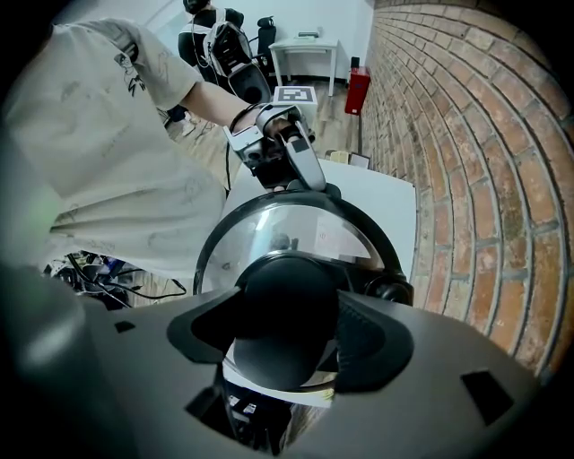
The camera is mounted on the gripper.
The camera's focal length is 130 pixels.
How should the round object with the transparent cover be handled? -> Gently, keeping it level.
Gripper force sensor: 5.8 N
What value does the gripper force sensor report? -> 5.8 N
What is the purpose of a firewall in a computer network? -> A firewall monitors network traffic and blocks connections that are not permitted.
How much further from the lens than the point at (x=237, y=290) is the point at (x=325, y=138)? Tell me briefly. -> With the point at (x=237, y=290) set to zero depth, the point at (x=325, y=138) sits at 1200 millimetres.
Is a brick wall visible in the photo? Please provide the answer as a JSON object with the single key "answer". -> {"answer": "yes"}
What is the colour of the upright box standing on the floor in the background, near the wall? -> The box is red.
